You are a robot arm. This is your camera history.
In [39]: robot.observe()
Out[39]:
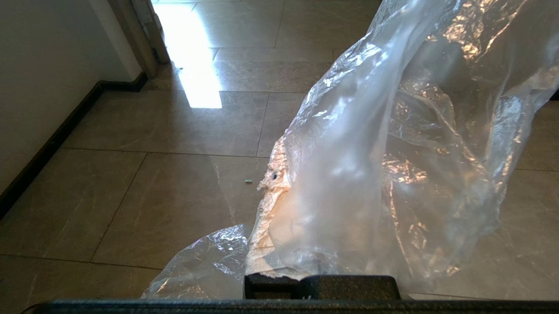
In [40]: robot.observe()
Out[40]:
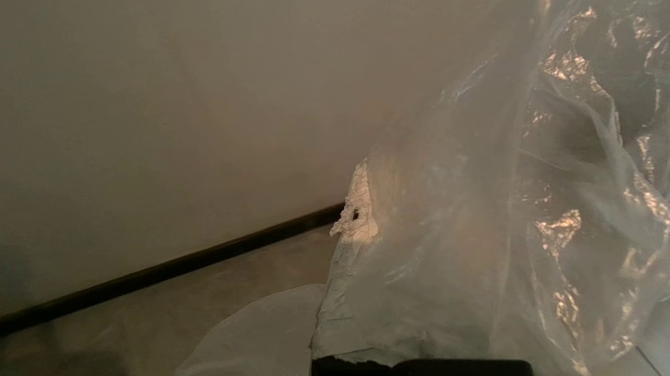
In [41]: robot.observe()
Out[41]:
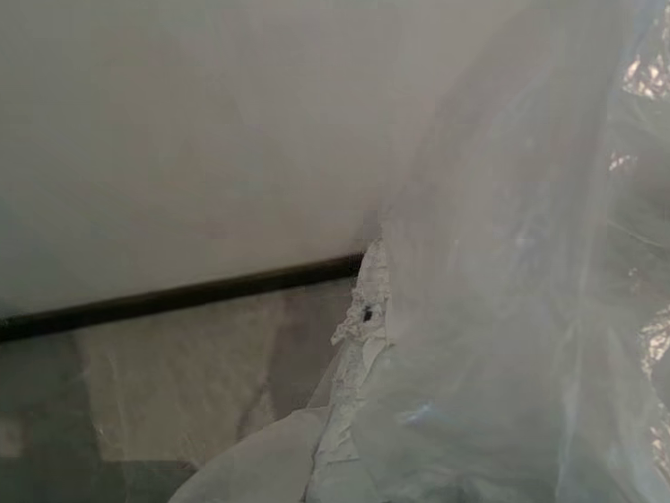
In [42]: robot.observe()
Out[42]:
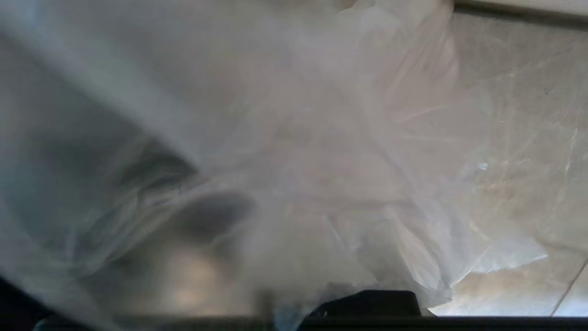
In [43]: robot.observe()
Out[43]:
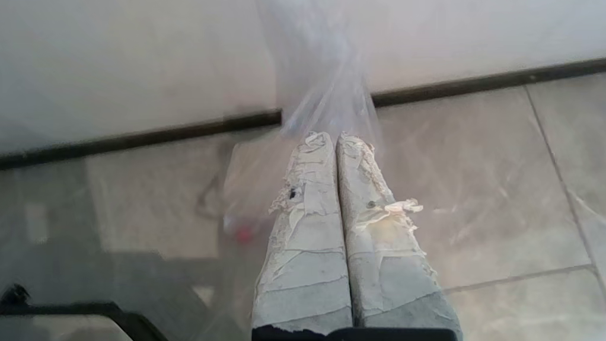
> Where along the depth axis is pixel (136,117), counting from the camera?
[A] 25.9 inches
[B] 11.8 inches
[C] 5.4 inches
[A]
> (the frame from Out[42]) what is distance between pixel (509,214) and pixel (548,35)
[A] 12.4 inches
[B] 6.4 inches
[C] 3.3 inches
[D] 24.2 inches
[A]
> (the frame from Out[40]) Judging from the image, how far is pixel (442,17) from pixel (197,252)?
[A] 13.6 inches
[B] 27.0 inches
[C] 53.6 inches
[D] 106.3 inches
[B]
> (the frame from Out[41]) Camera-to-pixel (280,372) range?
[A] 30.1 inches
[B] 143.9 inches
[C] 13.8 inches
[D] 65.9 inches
[A]
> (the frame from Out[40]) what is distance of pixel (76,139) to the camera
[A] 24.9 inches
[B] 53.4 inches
[A]
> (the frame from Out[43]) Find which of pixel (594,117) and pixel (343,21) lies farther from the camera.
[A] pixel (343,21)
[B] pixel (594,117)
[B]
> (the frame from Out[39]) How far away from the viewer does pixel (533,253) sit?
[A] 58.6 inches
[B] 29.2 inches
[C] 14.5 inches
[B]
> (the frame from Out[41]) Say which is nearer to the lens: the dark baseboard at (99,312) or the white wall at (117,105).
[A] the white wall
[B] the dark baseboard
[A]
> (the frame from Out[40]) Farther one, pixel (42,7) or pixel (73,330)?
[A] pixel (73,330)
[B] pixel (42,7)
[A]
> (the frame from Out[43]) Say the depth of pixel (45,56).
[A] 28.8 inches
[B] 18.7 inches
[B]
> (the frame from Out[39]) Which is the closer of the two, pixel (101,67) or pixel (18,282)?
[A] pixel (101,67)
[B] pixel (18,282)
[B]
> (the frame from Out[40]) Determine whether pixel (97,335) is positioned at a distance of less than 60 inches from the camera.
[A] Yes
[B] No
[A]
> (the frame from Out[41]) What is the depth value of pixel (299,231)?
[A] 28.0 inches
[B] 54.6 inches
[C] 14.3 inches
[A]
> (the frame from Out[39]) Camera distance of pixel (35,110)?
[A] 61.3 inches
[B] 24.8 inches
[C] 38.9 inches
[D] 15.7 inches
[C]
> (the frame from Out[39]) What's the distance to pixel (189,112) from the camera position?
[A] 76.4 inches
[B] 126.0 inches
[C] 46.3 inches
[C]
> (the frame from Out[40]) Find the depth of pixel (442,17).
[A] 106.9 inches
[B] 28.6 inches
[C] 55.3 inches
[B]
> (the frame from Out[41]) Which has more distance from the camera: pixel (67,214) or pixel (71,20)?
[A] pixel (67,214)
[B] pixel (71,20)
[A]
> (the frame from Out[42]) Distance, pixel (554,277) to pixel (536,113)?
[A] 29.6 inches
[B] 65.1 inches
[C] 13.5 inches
[C]
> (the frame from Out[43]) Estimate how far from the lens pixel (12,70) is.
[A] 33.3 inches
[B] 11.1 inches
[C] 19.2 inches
[C]
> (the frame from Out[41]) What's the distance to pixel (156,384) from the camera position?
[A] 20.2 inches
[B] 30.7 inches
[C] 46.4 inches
[B]
